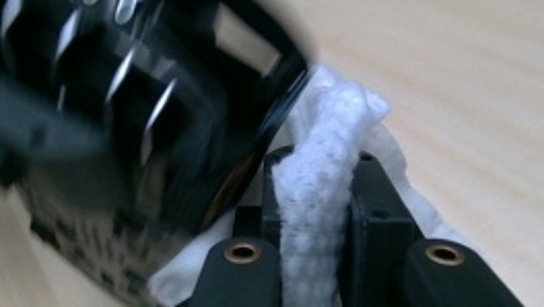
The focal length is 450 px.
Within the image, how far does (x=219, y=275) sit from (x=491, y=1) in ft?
1.056

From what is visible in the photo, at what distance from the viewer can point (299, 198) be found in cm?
8.4

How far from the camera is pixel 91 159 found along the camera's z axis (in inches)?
2.97

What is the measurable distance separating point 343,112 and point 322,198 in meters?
0.023

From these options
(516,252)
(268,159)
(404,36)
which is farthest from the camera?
(404,36)

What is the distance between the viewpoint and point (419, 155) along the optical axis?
0.731ft

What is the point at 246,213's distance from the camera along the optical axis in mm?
87

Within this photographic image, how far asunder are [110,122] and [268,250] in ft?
0.142

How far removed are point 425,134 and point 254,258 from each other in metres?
0.185

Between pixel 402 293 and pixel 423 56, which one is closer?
pixel 402 293

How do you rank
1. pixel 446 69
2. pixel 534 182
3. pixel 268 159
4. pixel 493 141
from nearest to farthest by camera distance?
1. pixel 268 159
2. pixel 534 182
3. pixel 493 141
4. pixel 446 69

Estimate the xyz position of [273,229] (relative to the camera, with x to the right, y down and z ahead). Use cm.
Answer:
(0.0, 1.3, 7.8)

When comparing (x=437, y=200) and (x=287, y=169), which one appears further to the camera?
(x=437, y=200)

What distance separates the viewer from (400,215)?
0.245 ft

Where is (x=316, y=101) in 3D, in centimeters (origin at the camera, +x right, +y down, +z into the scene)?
(1.0, -1.2, 10.3)

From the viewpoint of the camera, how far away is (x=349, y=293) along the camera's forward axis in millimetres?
80

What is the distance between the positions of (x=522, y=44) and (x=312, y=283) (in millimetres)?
256

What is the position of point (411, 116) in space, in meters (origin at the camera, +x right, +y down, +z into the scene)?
(0.076, -0.020, 0.243)

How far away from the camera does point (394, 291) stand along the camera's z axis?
0.248 ft

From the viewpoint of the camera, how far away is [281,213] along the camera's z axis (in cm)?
8.3

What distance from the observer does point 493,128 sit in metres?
0.227

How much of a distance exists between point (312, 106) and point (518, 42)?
231 millimetres

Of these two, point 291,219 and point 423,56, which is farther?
point 423,56
